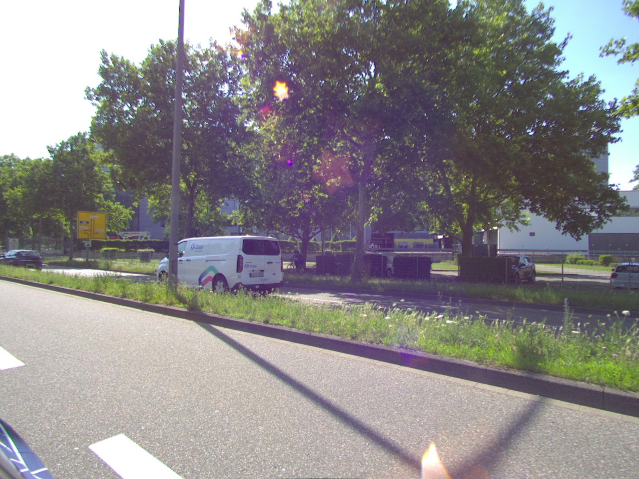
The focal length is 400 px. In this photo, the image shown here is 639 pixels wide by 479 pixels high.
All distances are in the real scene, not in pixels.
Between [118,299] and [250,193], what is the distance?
18287mm

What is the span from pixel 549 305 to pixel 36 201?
46531 millimetres

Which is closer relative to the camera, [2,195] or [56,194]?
[56,194]

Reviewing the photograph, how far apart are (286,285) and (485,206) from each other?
13.0 meters

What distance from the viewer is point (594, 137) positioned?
2061 centimetres

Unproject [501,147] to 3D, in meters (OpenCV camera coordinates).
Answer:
(7.73, -3.77, 16.82)

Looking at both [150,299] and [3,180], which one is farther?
[3,180]

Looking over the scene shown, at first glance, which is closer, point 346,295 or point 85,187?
point 346,295

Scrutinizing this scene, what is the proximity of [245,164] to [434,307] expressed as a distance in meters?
23.0

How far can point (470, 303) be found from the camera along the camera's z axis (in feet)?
39.8

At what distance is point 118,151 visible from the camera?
25089mm

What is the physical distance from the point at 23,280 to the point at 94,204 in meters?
32.1

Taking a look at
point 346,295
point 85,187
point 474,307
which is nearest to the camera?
point 474,307

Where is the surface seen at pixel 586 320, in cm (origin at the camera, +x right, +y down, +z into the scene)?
(597, 176, 885)

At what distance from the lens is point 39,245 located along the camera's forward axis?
48697 mm

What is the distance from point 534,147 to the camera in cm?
1842

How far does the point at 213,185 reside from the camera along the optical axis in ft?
76.7

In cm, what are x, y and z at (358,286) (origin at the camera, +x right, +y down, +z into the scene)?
(152, 180, 1569)

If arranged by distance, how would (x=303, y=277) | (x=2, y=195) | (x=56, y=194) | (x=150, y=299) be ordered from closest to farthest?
(x=150, y=299) → (x=303, y=277) → (x=56, y=194) → (x=2, y=195)

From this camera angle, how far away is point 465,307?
1124cm

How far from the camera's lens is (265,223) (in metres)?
38.7

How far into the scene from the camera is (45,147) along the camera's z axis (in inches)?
1639

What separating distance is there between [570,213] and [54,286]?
23698 millimetres
